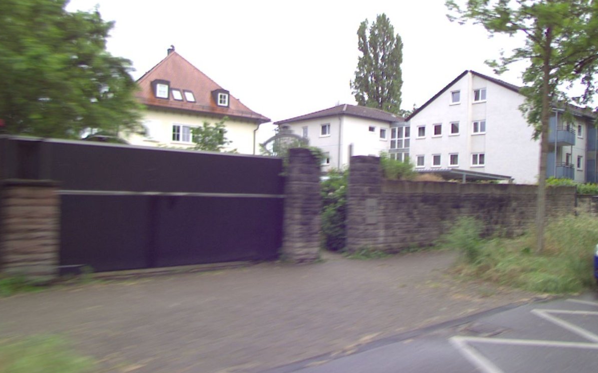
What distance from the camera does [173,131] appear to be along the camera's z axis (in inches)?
1589

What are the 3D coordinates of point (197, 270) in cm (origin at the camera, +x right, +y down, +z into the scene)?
(-180, 143, 889)

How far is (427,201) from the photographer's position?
12.4 meters

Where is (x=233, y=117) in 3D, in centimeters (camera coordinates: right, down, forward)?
(-561, -568, 4319)

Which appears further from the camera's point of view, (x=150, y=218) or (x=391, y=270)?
(x=391, y=270)

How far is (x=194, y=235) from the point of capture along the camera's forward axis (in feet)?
29.4

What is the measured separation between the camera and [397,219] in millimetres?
11726

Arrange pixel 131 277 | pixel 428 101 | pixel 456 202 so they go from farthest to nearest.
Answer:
pixel 428 101 → pixel 456 202 → pixel 131 277

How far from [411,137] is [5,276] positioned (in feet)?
148

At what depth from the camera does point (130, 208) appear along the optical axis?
8269 millimetres

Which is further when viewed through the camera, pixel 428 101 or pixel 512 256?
pixel 428 101

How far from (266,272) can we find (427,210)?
18.0 feet

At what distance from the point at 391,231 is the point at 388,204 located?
62 cm

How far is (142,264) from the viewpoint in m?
8.38

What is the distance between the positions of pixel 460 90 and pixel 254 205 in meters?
39.6

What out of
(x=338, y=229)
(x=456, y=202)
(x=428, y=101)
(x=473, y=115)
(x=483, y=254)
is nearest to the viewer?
(x=483, y=254)

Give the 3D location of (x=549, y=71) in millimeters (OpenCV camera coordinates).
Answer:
(9550, -4222, 18816)

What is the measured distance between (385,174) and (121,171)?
20.6ft

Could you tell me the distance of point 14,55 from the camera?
7.22 meters

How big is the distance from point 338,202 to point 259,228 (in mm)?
3668

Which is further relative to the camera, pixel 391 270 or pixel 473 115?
pixel 473 115

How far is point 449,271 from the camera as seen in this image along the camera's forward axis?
30.1 feet

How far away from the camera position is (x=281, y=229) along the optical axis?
1013 cm
